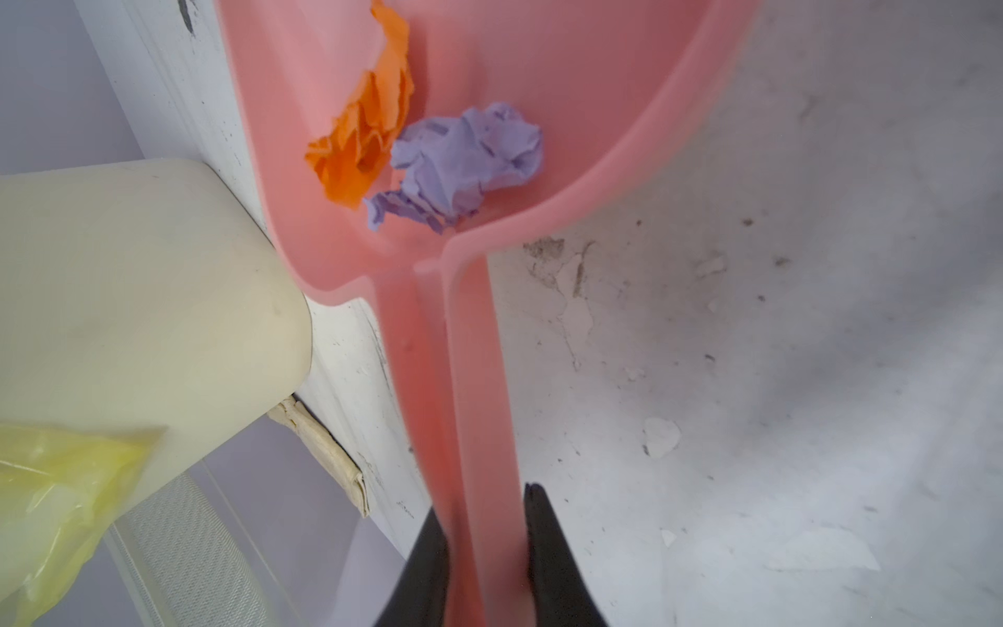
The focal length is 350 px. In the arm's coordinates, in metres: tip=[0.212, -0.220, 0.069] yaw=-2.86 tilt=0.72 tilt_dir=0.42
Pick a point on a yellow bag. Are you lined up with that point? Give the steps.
Yellow bag: pixel (74, 506)
Where the gripper would land if lowered vertically: (584, 397)
Error right in the image ≈ -0.200 m
Error up in the image ≈ -0.087 m
Image right, in the arm's axes = (cos(yaw), sin(yaw)) = (cos(-2.86), sin(-2.86)) = (-0.961, -0.278)
Image up, in the arm's axes = (-sin(yaw), cos(yaw)) = (0.278, -0.961)
Move = error right × image right + error up × image up = -0.200 × (-0.961, -0.278) + (-0.087) × (0.278, -0.961) = (0.168, 0.139) m
Target = tip + move = (0.212, -0.220) + (0.168, 0.139) = (0.380, -0.081) m
Length of the move = √(0.168² + 0.139²) = 0.218 m
Lined up (within 0.02 m)? 0.218 ≥ 0.02, so no
